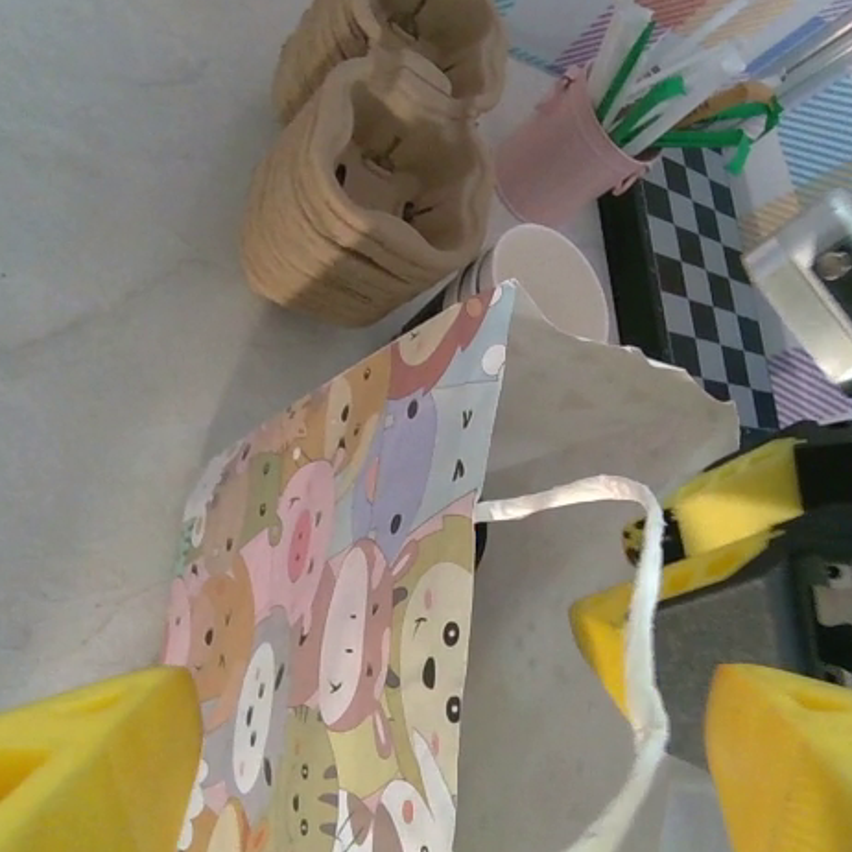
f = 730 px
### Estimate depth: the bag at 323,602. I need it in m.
0.223m.

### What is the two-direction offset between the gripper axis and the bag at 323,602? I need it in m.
0.038m to the left and 0.073m down.

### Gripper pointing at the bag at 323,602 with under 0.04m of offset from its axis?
No.

